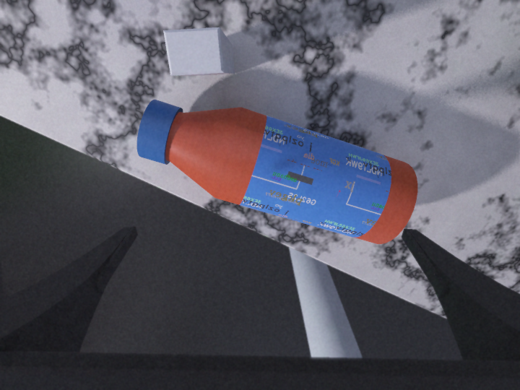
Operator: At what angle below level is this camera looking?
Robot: 67 deg
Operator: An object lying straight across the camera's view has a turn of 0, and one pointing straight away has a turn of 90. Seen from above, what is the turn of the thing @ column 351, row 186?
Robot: 18 deg
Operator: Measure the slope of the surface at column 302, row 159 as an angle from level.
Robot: 33 deg
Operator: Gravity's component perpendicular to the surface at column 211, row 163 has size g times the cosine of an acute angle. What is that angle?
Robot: 23 deg
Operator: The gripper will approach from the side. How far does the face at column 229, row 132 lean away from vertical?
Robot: 47 deg
